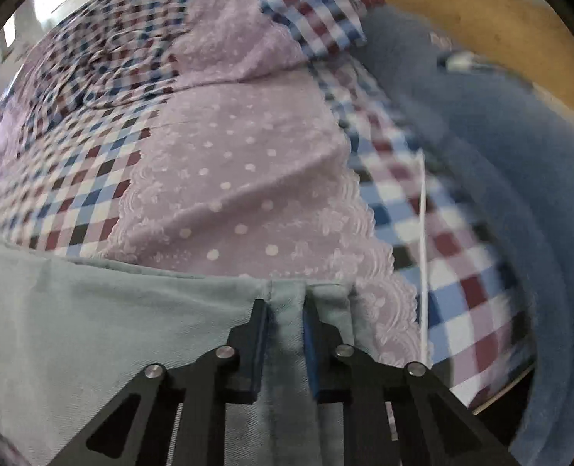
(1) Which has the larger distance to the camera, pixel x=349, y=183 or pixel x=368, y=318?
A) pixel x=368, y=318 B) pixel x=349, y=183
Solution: B) pixel x=349, y=183
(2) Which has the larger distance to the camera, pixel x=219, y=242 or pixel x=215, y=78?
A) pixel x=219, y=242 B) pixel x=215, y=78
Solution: B) pixel x=215, y=78
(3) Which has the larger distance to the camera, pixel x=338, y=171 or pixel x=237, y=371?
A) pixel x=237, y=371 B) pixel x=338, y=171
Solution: B) pixel x=338, y=171
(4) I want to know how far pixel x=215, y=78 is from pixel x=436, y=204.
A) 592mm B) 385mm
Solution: B) 385mm
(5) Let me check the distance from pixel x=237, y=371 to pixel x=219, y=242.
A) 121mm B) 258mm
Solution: A) 121mm
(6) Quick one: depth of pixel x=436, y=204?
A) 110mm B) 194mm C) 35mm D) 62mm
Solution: B) 194mm
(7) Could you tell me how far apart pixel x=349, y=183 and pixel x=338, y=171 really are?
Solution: 17mm
